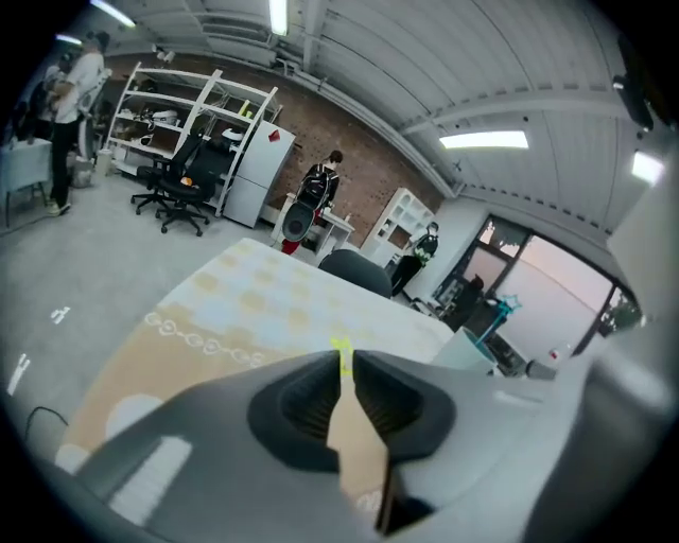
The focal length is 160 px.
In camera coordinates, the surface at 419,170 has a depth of 289.0 cm.
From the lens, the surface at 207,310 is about 15.5 cm away.
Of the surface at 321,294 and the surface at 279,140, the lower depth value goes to the surface at 321,294.
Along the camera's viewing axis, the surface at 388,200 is 310.2 cm out.
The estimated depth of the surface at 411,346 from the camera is 33.4 cm.
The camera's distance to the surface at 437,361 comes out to 20.7 cm.
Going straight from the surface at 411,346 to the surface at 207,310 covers 38.5 cm.
